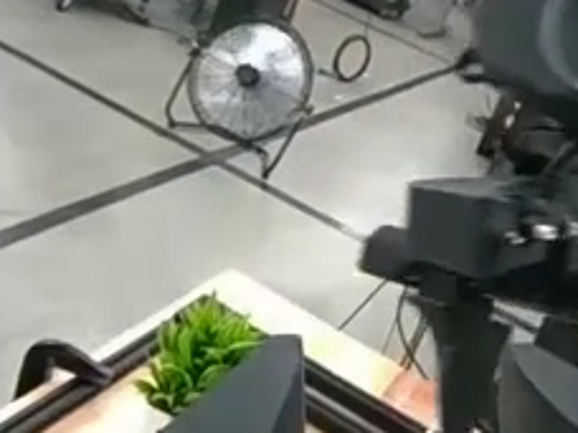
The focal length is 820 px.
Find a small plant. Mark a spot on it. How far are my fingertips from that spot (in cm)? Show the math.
Where the fingertips would meet: at (415, 376), depth: about 11.0 cm
Small plant: at (211, 338), depth: about 69.2 cm
Ahead = object depth - fingertip depth = 69.2 - 11.0 = 58.2 cm
Right of the fingertips: about -11.7 cm
Down from the fingertips: about 6.9 cm
Total distance = sqrt(ahead^2 + right^2 + down^2) = sqrt(58.2^2 + (-11.7)^2 + 6.9^2) = 59.8 cm
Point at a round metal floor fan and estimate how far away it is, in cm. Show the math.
Location: (249, 69)
Edge pixels: (191, 54), (304, 116)
Span in the image = sqrt((304 - 191)^2 + (116 - 54)^2) = 129 px
Actual span: about 53.7 cm
Depth = focal length * actual span / span in the image = 820 * 53.7 / 129 = 341.3 cm
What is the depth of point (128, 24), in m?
4.599
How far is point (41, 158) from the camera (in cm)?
294.9
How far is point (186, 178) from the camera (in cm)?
319.7
